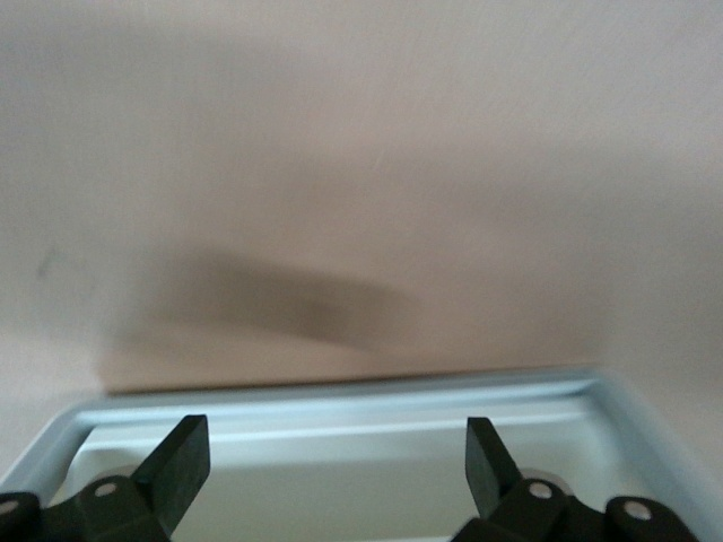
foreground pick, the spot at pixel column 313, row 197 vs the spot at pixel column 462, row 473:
the spot at pixel column 313, row 197
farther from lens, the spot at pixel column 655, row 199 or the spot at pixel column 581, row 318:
the spot at pixel column 581, row 318
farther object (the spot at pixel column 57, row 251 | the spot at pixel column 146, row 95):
the spot at pixel column 57, row 251
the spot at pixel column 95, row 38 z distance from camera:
15 cm
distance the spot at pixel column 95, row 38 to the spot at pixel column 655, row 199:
23 cm
